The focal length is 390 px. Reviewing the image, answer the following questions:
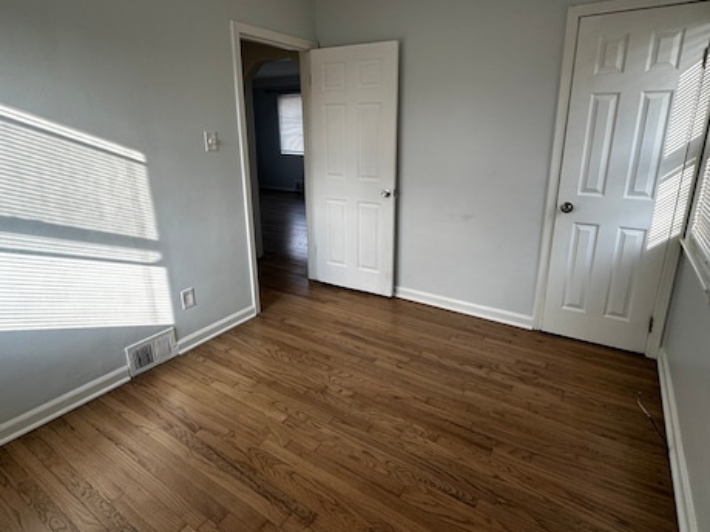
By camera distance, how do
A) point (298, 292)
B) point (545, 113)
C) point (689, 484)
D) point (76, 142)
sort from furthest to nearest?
point (298, 292), point (545, 113), point (76, 142), point (689, 484)

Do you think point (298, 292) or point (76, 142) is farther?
point (298, 292)

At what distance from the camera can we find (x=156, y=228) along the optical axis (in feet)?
7.50

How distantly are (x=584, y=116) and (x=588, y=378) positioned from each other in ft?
5.04

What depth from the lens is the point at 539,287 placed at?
106 inches

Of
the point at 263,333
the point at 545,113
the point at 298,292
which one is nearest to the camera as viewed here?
the point at 545,113

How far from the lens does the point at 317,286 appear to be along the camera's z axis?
366 cm

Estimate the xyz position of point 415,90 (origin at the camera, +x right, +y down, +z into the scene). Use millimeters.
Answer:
(449, -1293, 2770)

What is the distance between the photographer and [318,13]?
9.82 feet

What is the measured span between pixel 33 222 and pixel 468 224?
2.52 metres

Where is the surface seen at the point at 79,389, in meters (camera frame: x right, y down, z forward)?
(-1.42, 0.63, 2.12)

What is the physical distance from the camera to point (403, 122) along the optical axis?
9.49 feet

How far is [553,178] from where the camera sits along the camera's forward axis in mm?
2446

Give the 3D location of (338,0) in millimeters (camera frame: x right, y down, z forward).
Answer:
(-121, -2050, 2875)

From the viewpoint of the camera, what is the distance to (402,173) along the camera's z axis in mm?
3024

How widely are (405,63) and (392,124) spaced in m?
0.43

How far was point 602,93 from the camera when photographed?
85.9 inches

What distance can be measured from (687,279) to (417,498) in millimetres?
1731

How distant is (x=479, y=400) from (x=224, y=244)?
1.88 m

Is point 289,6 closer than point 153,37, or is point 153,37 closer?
point 153,37

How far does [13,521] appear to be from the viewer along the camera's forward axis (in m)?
1.55

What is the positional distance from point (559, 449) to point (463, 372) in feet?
2.12

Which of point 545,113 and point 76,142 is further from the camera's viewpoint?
point 545,113
